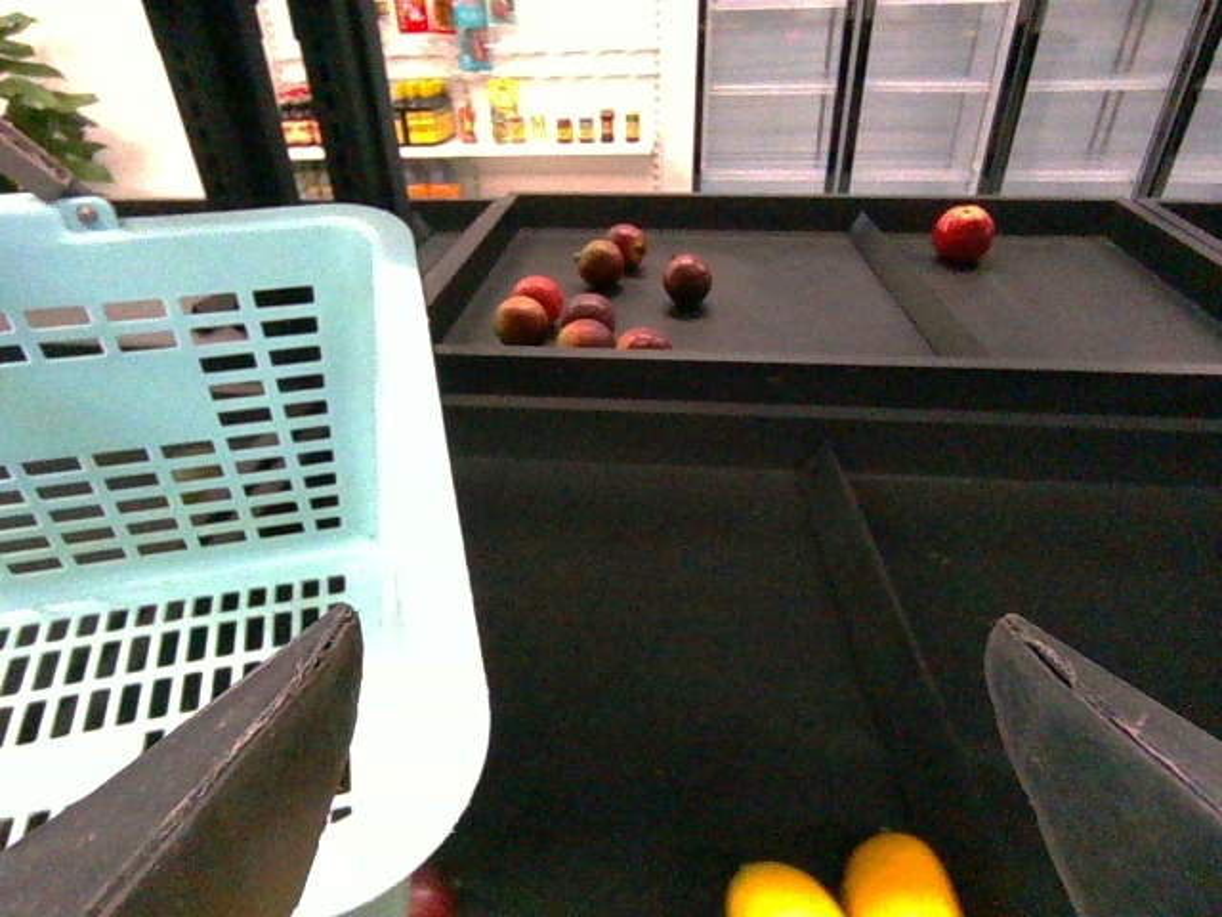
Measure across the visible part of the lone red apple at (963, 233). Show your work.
Physical span: about 10.2 cm
Endpoints: (963, 205), (963, 268)
Span in pixels = 268 - 205 = 63 px
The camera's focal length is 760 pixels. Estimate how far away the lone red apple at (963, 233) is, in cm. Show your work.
Distance = focal length * physical span / span in pixels = 760 * 10.2 / 63 = 123.0 cm
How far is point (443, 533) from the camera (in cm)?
21.0
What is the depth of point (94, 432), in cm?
34.4
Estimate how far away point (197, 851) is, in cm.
6.7
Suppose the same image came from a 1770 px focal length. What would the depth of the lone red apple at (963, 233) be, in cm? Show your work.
Distance = focal length * physical span / span in pixels = 1770 * 10.2 / 63 = 286.6 cm
